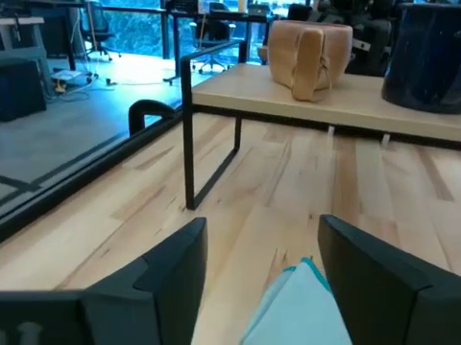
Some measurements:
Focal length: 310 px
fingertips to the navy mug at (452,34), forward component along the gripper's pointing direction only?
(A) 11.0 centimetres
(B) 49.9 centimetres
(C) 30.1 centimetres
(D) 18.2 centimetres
D

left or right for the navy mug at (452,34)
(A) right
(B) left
A

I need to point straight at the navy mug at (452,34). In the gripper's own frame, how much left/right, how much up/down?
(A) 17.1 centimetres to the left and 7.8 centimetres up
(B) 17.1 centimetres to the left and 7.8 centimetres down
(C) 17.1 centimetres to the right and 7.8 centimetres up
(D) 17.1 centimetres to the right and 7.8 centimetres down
C

